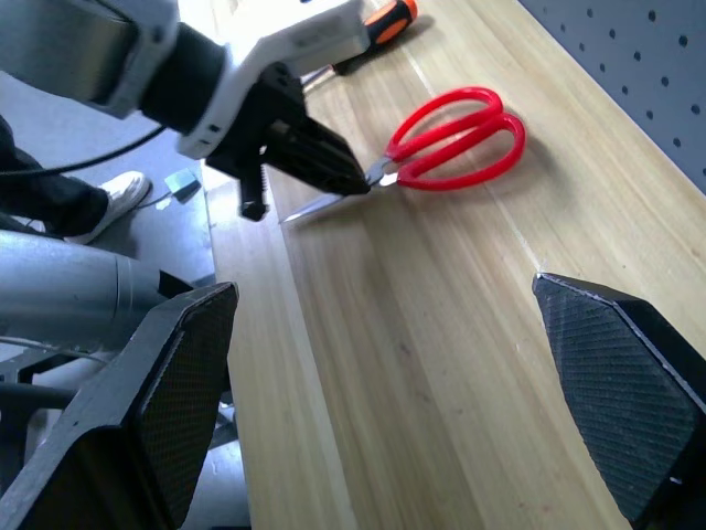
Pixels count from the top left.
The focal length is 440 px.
Give the depth of the surface at [406, 393] relative to the camera. I need it in inches. Just the number.

8.9

Range to the surface at [530, 41], in inches? Just the number.

12.4

The surface at [18, 288] is how far from the surface at [530, 41], in inches? Just the number.

16.8

